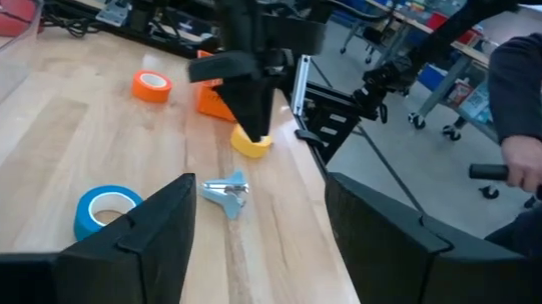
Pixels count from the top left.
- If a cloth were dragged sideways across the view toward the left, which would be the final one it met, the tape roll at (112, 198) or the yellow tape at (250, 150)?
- The tape roll
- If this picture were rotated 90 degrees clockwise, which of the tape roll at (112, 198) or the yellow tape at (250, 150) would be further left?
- The tape roll
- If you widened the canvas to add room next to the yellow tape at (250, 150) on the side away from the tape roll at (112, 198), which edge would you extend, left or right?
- Right
